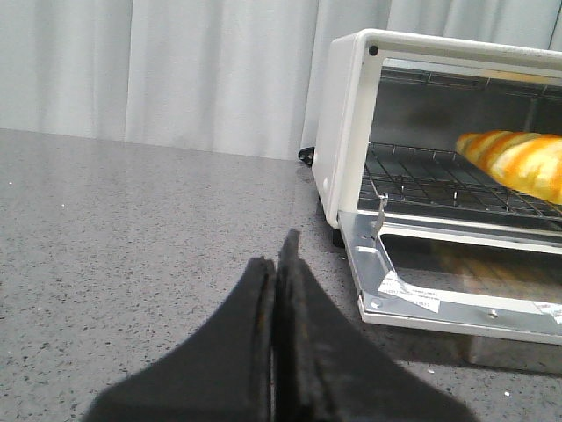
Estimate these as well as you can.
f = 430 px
left/right shift for the bread located at column 522, row 160: right: 22.0cm
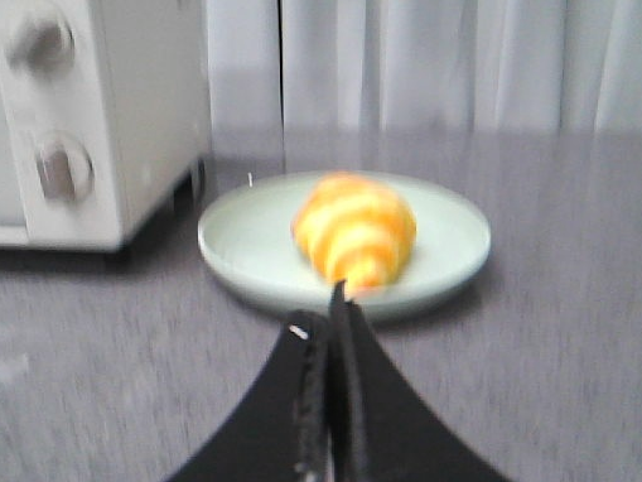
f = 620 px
left/right shift for the pale green plate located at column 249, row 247: left: 4.8cm
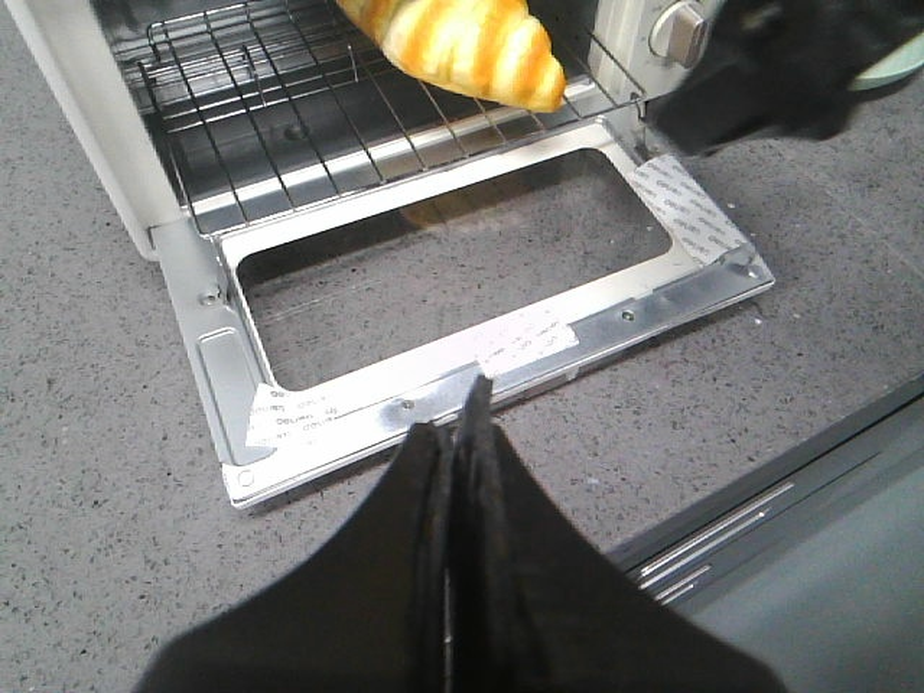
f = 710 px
left/right shift for the bread: right: 1.4cm
